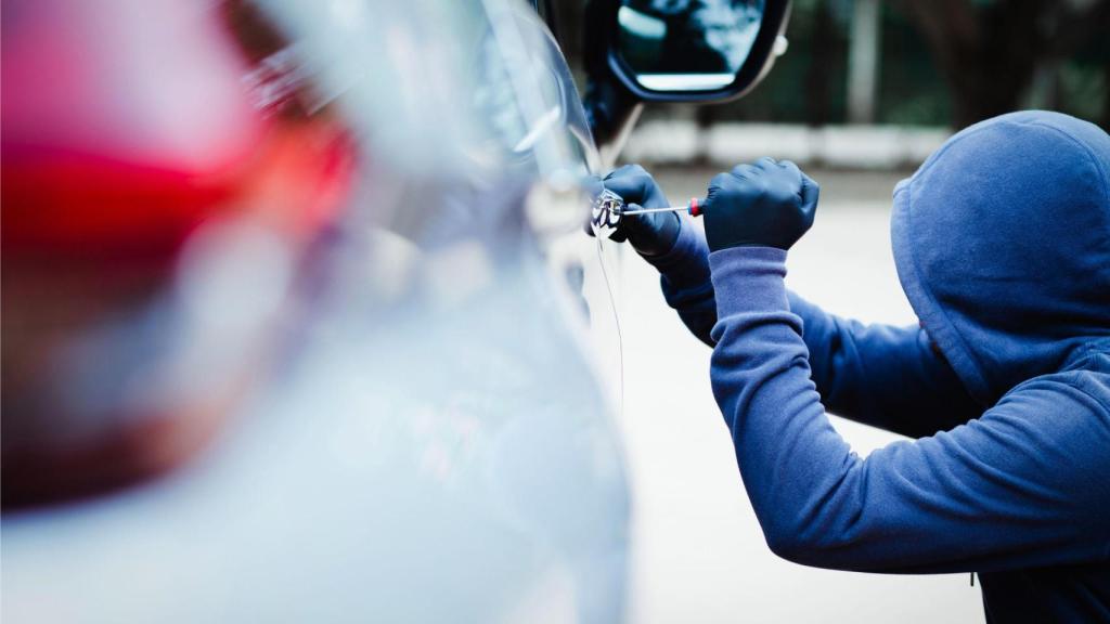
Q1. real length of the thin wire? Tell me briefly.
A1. Maybe 0.19 meters.

